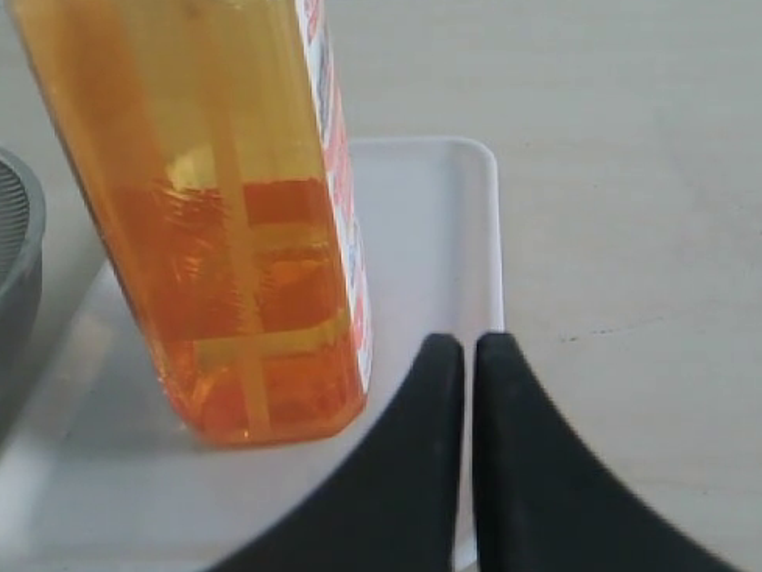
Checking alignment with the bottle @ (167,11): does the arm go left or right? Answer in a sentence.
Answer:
For alignment with the bottle @ (167,11), the direction of travel is left.
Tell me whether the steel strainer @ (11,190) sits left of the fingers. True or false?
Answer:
True.
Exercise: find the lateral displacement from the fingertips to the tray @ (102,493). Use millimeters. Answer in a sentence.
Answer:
To be in line with the tray @ (102,493), the fingertips should slide 142 millimeters to the left.
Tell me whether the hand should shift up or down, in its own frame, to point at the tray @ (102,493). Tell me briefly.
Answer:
Move the gripper down.
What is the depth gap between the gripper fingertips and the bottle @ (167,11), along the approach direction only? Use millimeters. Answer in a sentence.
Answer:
Measured along the approach axis, the fingertips are short of the bottle @ (167,11) by 101 millimeters.
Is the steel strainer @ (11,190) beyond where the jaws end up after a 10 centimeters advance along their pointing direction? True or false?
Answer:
True.
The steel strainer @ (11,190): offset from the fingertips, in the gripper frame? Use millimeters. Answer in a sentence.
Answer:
Shift 204 millimeters to the left, 52 millimeters down and 222 millimeters forward.
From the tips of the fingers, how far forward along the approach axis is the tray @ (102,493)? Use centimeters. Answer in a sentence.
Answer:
To be level with the tray @ (102,493), the gripper must still advance 13.7 centimeters.
